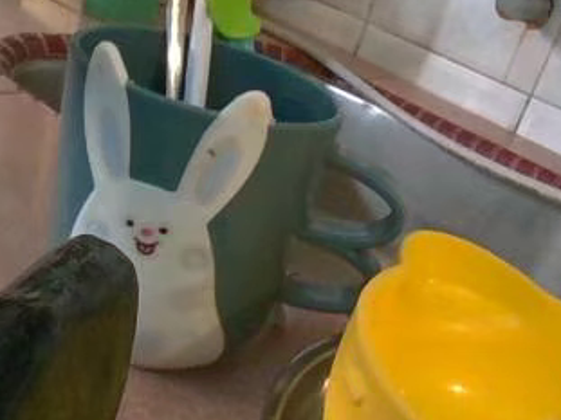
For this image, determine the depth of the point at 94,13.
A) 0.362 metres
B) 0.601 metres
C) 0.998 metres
B
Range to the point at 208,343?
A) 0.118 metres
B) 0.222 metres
B
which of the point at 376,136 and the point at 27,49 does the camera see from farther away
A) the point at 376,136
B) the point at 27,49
A
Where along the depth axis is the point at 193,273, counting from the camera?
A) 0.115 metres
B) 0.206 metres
B
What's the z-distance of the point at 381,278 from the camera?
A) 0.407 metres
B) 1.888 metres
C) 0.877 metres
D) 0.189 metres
D
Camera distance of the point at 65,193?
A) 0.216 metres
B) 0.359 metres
A
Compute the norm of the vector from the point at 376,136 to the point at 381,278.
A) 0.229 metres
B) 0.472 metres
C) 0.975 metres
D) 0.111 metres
B
